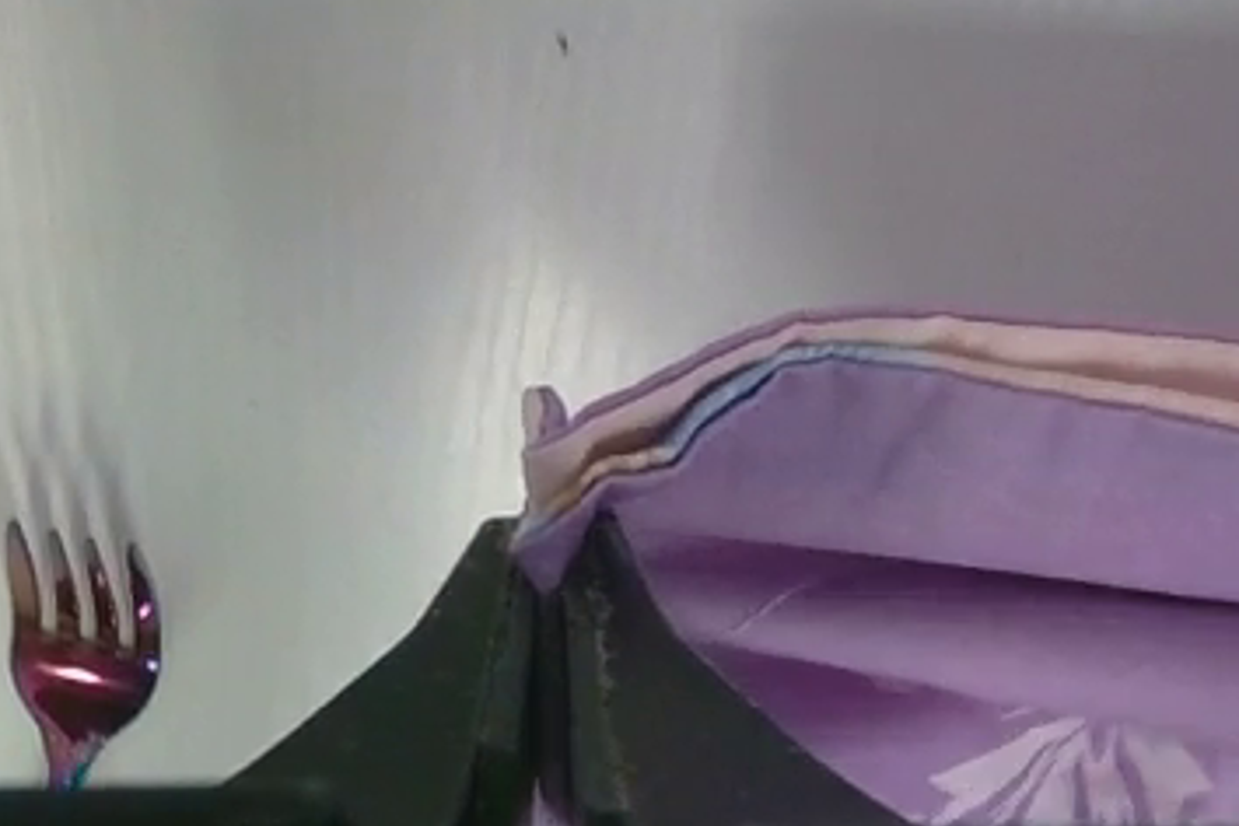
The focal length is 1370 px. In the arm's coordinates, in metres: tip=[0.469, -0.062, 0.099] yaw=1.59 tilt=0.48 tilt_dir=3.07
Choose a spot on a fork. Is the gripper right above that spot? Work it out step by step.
Fork: at (85, 677)
Spot straight below the gripper: (534, 304)
Offset right in the image: about -0.084 m
Offset up in the image: about -0.073 m
Image right, in the arm's axes = (cos(yaw), sin(yaw)) = (cos(1.59), sin(1.59)) = (-0.019, 1.000)
Image up, in the arm's axes = (-sin(yaw), cos(yaw)) = (-1.000, -0.019)
Move = offset right * image right + offset up * image up = -0.084 * (-0.019, 1.000) + (-0.073) * (-1.000, -0.019) = (0.075, -0.083) m
Goal = tip + move = (0.469, -0.062) + (0.075, -0.083) = (0.544, -0.145) m
Length of the move = sqrt(0.075^2 + (-0.083)^2) = 0.112 m
Lined up (within 0.02 m)? 0.112 >= 0.02, so no
